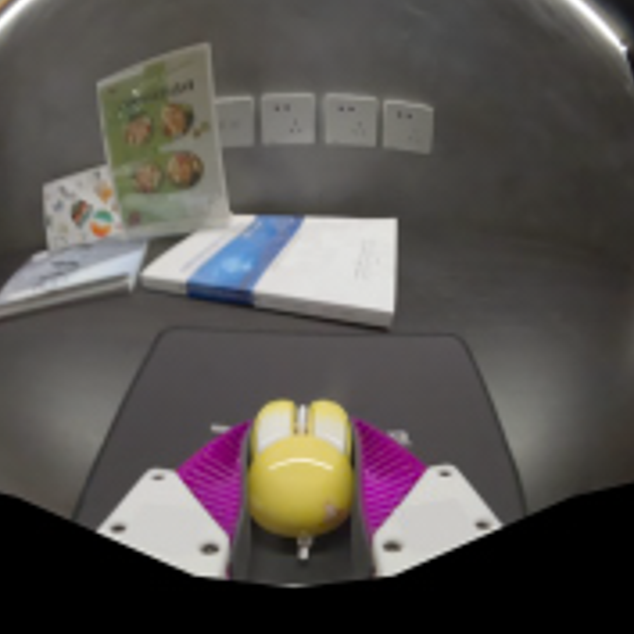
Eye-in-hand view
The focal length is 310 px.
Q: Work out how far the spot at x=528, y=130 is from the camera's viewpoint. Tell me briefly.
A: The scene depth at the spot at x=528, y=130 is 425 millimeters.
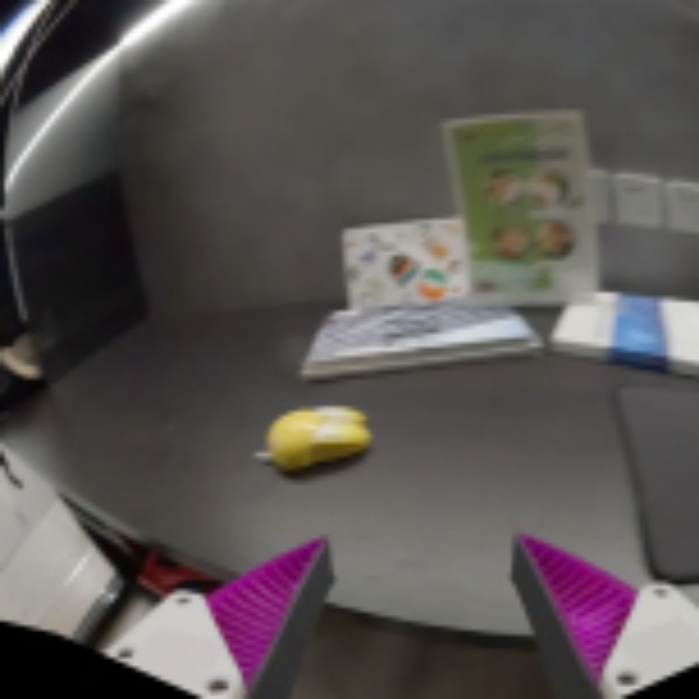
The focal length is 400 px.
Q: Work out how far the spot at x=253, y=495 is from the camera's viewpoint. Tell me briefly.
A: The scene depth at the spot at x=253, y=495 is 329 millimeters.
